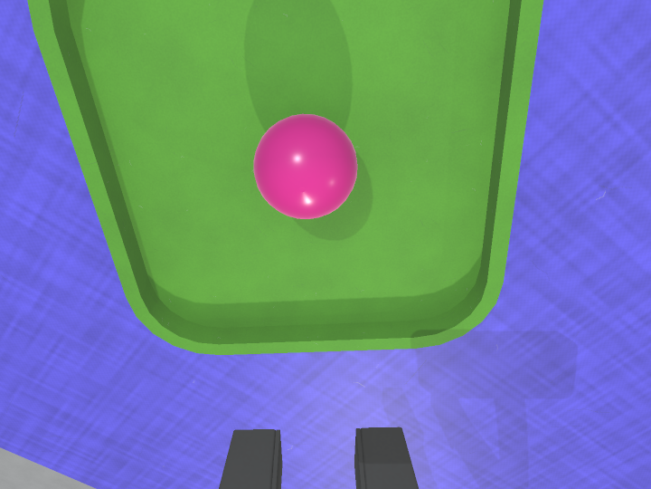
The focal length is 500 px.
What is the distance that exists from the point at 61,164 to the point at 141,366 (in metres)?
0.131

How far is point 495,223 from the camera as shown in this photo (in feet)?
0.741

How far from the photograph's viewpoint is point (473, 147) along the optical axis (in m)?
0.221

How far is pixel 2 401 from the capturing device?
1.054 ft

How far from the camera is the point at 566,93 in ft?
0.693

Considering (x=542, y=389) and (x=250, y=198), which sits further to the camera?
(x=542, y=389)

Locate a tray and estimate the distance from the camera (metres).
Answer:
(203, 119), 0.218 metres

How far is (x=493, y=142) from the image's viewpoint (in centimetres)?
22.0

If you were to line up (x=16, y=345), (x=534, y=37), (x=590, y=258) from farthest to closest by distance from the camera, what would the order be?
1. (x=16, y=345)
2. (x=590, y=258)
3. (x=534, y=37)

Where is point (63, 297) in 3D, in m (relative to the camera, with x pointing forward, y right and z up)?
(0.275, -0.145, -0.029)

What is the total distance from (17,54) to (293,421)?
0.824ft

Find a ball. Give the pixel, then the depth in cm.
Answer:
(305, 166), 18.4 cm

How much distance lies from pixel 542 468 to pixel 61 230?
34.0cm

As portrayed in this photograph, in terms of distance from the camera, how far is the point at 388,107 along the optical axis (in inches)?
8.39

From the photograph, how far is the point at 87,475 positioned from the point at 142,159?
10.26 inches

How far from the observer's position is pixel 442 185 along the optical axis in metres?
0.231

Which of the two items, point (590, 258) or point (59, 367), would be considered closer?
point (590, 258)

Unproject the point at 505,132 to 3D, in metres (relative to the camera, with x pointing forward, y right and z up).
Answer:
(0.204, 0.074, 0.046)

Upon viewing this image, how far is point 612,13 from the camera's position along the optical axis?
0.195 metres
